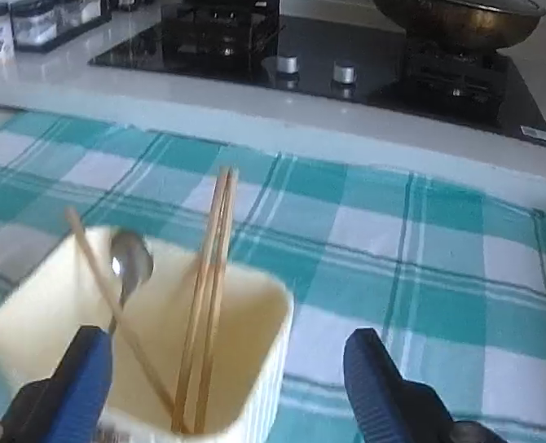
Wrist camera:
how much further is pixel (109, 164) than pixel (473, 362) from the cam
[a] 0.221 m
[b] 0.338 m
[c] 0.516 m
a

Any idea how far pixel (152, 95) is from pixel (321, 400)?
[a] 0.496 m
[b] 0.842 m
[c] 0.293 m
a

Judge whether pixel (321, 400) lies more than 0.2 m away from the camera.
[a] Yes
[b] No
a

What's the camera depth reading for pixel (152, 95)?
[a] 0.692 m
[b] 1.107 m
a

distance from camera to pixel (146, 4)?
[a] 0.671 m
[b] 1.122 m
b

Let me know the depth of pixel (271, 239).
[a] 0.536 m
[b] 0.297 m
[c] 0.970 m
a

